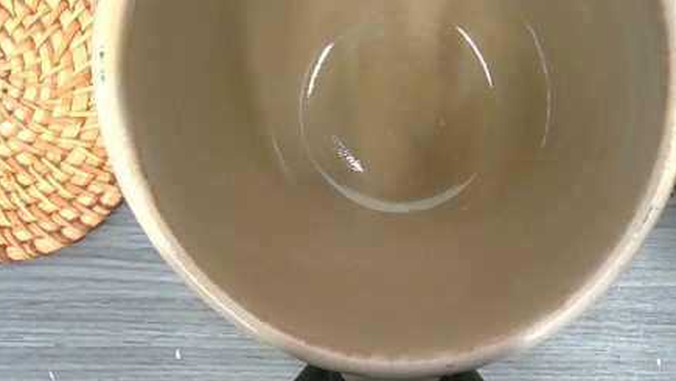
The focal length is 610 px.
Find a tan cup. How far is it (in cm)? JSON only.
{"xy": [397, 117], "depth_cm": 15.3}
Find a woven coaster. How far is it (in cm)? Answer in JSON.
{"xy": [13, 179], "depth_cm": 18.1}
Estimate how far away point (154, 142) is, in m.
0.093
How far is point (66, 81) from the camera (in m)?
0.176
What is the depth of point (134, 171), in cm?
8.8
